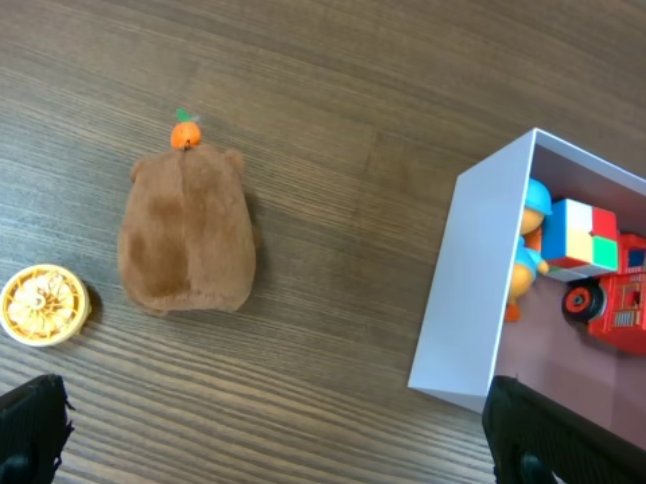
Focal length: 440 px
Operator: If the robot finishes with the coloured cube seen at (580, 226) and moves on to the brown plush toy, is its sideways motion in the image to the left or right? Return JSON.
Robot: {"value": "left"}
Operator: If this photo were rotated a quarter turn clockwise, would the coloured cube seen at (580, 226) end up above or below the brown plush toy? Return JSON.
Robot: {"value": "below"}
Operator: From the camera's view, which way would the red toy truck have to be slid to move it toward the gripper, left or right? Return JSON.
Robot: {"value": "left"}
